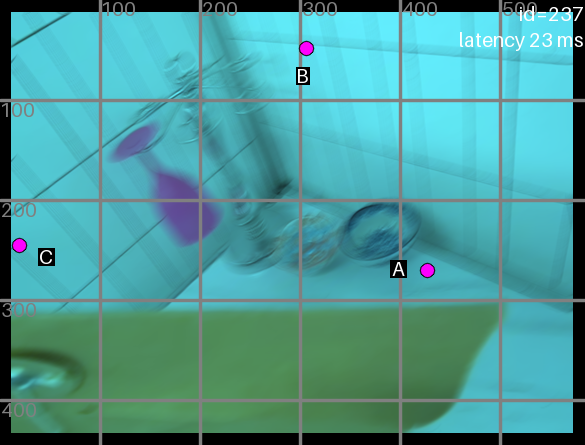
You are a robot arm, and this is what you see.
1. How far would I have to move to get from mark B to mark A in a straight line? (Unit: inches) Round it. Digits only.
15
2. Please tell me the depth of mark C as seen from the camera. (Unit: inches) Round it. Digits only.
27
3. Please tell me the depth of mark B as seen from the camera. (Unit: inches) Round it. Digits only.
27
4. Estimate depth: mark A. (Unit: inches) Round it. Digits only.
26
